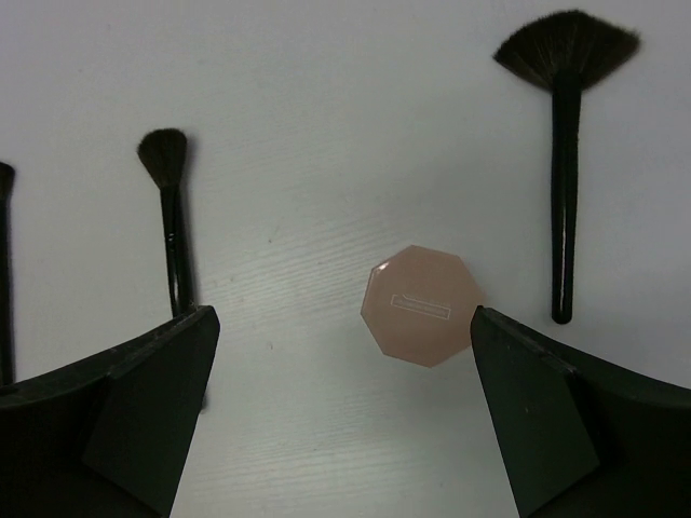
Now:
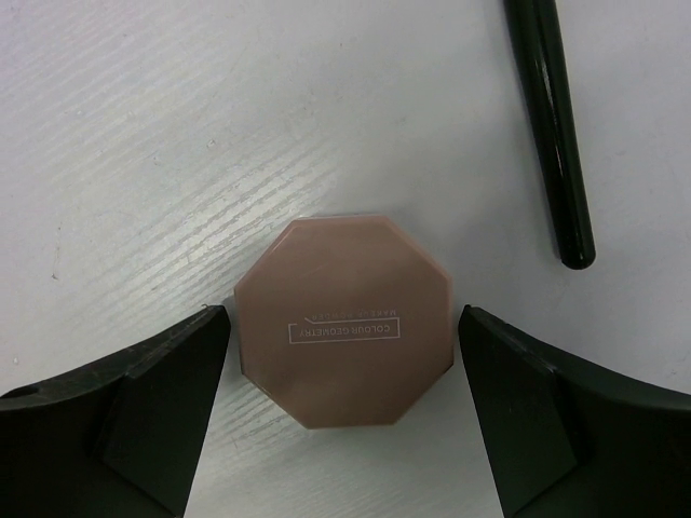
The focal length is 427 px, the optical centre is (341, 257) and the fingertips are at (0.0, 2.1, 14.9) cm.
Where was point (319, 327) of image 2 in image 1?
[408, 301]
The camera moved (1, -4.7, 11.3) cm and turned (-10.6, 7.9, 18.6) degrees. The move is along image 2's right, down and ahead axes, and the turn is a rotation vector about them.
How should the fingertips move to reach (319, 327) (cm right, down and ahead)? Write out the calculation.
Match in image 1: (408, 301)
Lens distortion: small
Corrected for the turn = (408, 301) rotated by (10.6, -7.9, -18.6) degrees = (347, 209)
Parallax in y = 209 - 327 = -118 px
Pixels from centre = 209 - 257 = -48 px
Depth = (focal length × move down - pixels from centre × move ahead) / parallax = (427 × (-4.7) - (-48) × 11.3) / (-118) = (-2006.9 - (-542.4)) / (-118) = -1464.5 / (-118) = 12.4 cm
Right of the camera = (x - centre x) × depth / focal length = (319 - 341) × 12.4 / 427 = -0.6 cm
Down from the camera = (y - centre y) × depth / focal length = (327 - 257) × 12.4 / 427 = 2.0 cm
Offset = (right, down, depth) - fingertips = (-0.6, 2.0, 12.4) - (0.0, 2.1, 14.9) = (-0.6, -0.1, -2.5) cm
Between the fingers? no
